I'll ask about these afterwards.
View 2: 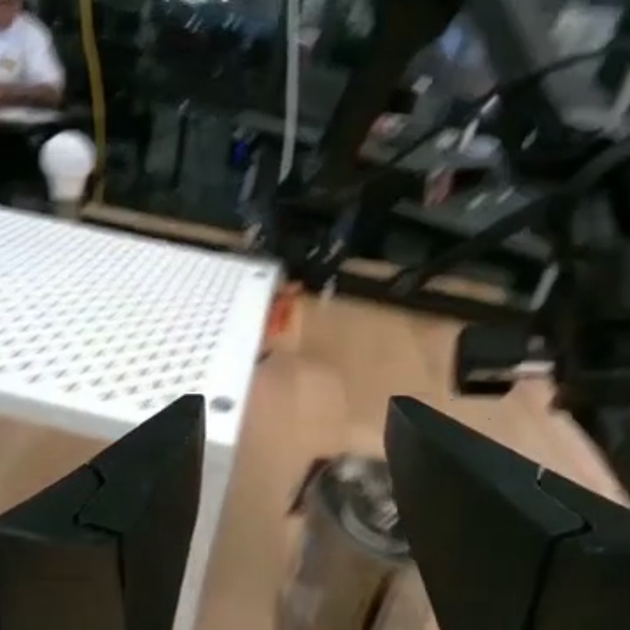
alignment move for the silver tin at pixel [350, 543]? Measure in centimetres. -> Move the gripper 3.9 centimetres right and 12.6 centimetres down.
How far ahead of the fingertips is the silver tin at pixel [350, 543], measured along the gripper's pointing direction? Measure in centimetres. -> Approximately 10.9 centimetres.
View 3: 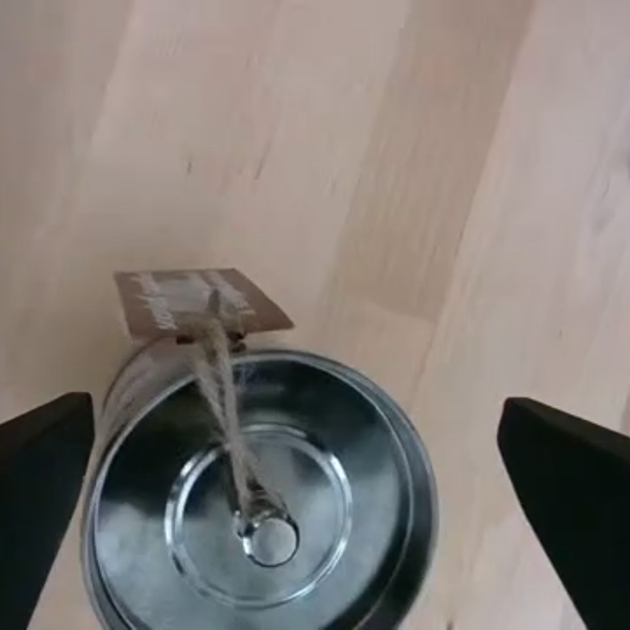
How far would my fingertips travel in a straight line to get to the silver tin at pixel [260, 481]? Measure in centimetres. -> Looks like 1.9 centimetres.
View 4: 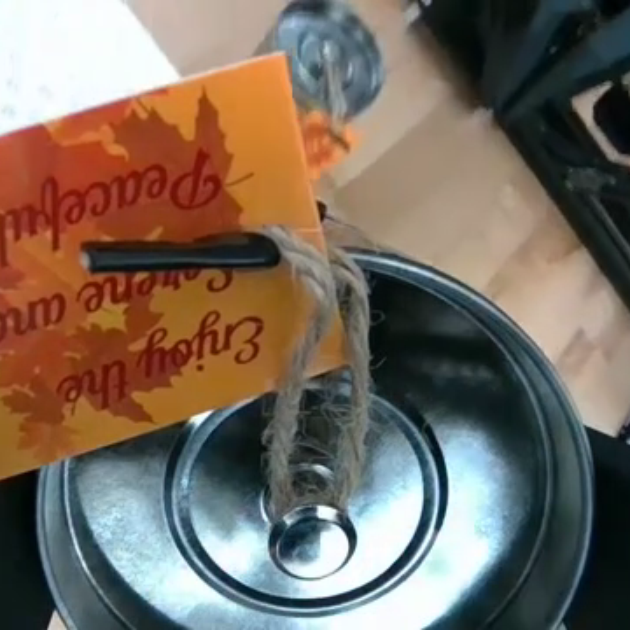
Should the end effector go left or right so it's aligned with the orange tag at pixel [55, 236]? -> Going by the photo, left.
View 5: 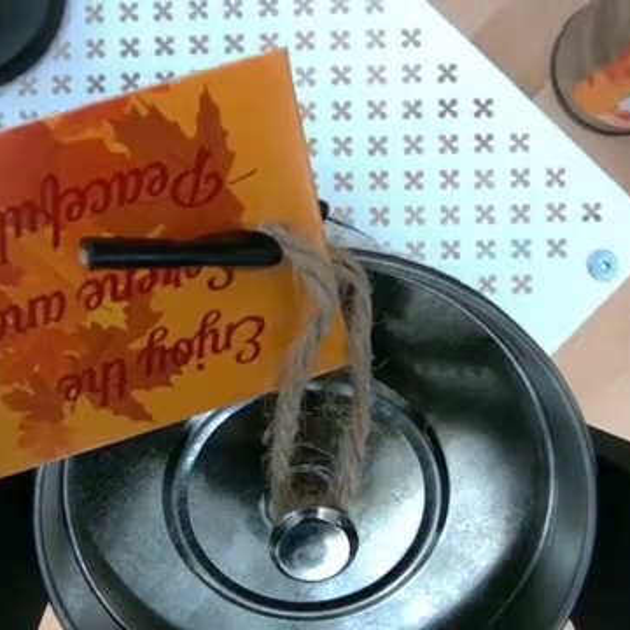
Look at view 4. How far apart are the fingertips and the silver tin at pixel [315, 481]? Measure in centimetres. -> I'd put it at 3.2 centimetres.
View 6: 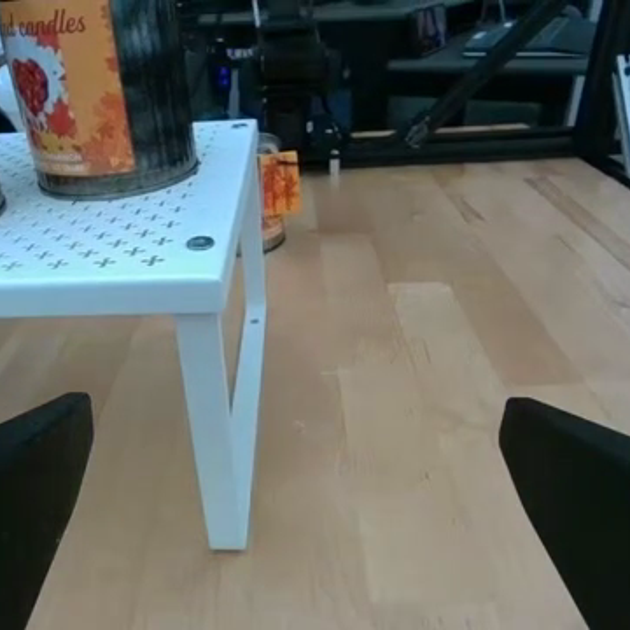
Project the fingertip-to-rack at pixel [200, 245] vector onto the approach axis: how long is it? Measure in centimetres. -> Estimated 9.3 centimetres.
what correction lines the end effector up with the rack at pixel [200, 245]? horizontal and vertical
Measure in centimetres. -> Move 2.4 centimetres left and 1.4 centimetres up to align with the rack at pixel [200, 245].
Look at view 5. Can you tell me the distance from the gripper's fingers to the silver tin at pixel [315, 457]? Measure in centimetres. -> Looks like 3.2 centimetres.
